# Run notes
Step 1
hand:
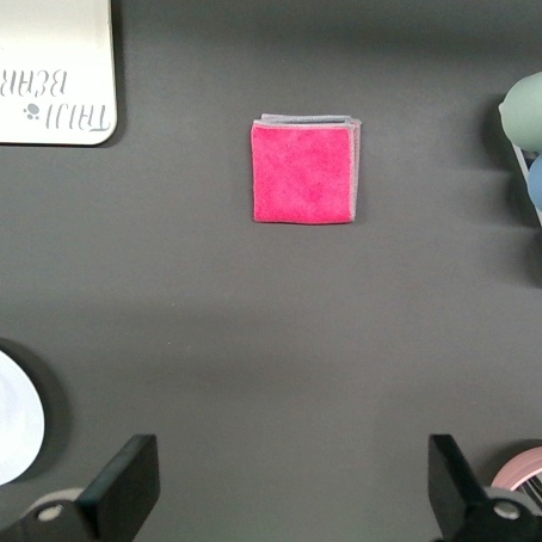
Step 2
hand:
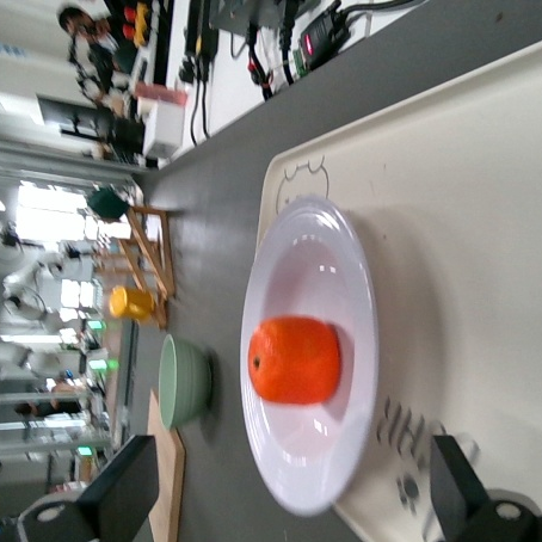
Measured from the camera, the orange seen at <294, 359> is 31.3 cm away.
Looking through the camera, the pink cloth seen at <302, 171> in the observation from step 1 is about 54.1 cm away.
